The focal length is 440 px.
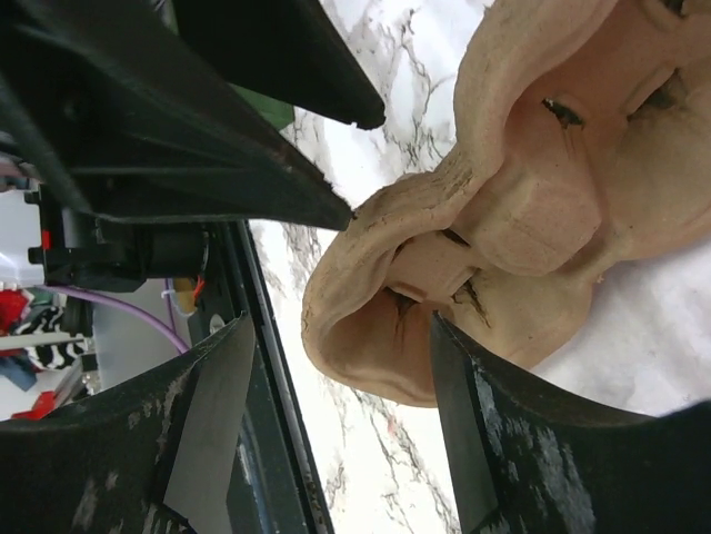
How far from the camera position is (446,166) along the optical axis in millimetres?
152

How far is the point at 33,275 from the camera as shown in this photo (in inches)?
13.06

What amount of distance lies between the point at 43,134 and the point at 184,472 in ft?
0.271

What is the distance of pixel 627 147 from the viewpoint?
0.544 feet

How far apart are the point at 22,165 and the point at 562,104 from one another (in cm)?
17.6

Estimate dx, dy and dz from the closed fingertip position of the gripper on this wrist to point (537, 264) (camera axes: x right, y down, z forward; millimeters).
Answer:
(71, -22, 10)

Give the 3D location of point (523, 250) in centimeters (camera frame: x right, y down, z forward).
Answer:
(5.9, -0.7, 15.4)

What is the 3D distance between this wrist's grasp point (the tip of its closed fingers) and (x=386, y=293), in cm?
7.5

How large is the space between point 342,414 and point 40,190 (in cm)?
28.4

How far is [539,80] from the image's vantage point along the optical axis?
0.507 ft

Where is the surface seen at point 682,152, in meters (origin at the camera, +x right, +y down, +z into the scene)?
(0.114, -0.041, 0.151)

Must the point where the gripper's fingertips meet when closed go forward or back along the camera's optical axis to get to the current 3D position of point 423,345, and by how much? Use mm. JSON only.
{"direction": "forward", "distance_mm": 68}

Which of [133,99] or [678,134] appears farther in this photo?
[678,134]

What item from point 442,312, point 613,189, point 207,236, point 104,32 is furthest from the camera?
point 207,236

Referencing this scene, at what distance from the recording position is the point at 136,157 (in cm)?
11.7

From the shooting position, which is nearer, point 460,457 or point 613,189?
point 460,457

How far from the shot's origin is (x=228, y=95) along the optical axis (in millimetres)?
104

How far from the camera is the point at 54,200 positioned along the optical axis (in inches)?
13.15

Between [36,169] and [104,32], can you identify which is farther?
[36,169]

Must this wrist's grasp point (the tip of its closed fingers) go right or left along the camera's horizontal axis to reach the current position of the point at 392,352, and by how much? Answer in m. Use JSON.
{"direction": "right", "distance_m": 0.022}

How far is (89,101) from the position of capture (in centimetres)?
11.0

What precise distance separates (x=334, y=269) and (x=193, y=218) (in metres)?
0.052

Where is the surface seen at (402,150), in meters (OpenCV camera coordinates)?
(0.027, -0.073, 0.269)

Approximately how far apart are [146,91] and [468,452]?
0.338 ft

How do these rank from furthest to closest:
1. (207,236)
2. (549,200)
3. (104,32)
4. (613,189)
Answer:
1. (207,236)
2. (613,189)
3. (549,200)
4. (104,32)

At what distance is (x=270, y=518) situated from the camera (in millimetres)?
380

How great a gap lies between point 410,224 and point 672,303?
0.115 metres
